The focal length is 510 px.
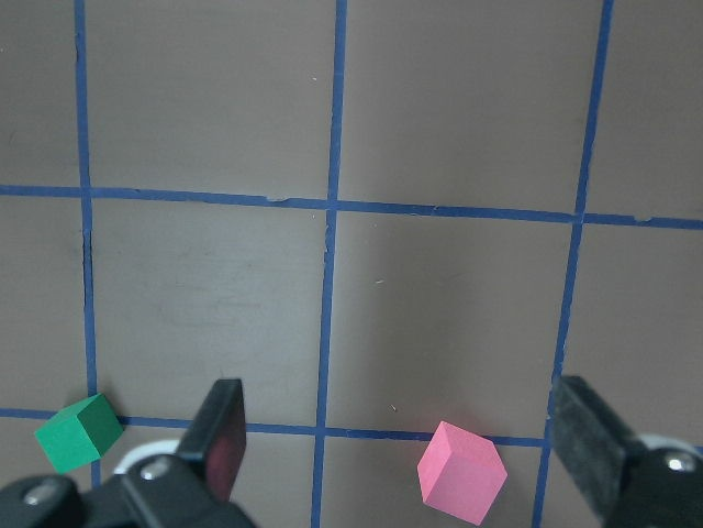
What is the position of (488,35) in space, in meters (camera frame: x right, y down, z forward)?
(0.117, -0.206, 0.467)

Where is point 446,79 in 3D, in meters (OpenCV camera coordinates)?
(0.080, -0.168, 0.474)

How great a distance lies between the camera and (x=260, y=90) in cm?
47.7

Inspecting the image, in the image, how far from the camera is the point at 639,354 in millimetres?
523

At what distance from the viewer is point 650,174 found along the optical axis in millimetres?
489

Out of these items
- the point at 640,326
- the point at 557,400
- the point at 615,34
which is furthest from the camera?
the point at 640,326

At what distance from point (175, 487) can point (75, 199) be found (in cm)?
48.1

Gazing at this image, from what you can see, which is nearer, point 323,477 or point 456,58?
point 456,58

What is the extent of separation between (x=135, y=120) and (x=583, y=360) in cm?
49.9

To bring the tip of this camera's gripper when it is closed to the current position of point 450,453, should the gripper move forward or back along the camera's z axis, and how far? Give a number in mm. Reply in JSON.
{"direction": "forward", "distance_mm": 321}

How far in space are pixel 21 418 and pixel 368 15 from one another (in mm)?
538

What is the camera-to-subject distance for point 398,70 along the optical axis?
0.473m

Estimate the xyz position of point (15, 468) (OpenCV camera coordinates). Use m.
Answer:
(-0.371, 0.222, 0.551)

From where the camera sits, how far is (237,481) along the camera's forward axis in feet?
1.811

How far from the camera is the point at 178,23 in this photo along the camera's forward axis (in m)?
0.467

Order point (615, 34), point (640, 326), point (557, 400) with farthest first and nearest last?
point (640, 326) → point (615, 34) → point (557, 400)

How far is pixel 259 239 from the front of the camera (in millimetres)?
503

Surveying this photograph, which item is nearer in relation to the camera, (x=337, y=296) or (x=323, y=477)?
(x=337, y=296)

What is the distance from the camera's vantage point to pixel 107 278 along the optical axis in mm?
511

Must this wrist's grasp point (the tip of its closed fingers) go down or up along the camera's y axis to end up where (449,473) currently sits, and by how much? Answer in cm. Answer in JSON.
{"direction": "down", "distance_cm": 16.0}

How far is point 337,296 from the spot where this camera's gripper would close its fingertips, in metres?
0.356

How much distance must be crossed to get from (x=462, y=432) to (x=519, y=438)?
63 mm

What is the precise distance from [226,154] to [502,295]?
0.989 feet

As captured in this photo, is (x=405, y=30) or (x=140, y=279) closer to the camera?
(x=405, y=30)

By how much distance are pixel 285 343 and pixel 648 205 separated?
382 millimetres

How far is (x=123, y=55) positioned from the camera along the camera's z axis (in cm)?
47.2

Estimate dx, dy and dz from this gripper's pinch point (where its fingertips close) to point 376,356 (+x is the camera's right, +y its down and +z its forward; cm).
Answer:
(0.5, 5.8, 36.6)
